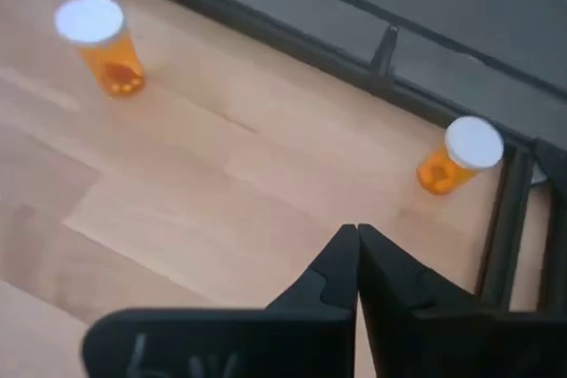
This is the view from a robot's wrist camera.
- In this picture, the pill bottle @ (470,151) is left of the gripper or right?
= right
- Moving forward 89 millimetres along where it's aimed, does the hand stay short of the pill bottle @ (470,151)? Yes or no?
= yes
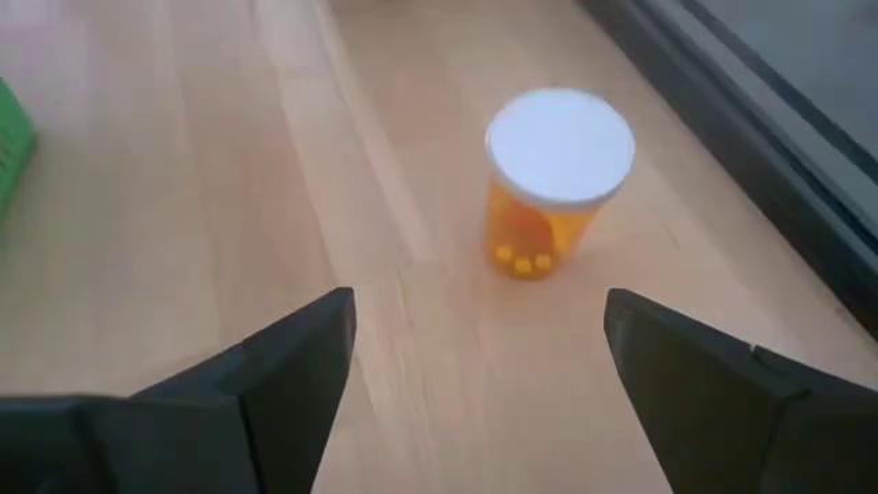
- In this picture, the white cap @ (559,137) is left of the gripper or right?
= right
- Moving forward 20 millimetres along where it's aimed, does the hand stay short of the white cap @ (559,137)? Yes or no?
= yes
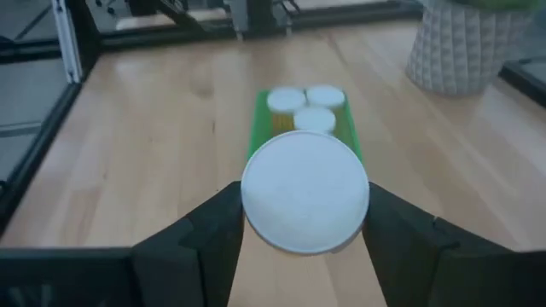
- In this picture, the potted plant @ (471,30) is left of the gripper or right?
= right
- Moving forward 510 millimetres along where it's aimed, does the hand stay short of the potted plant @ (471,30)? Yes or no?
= no
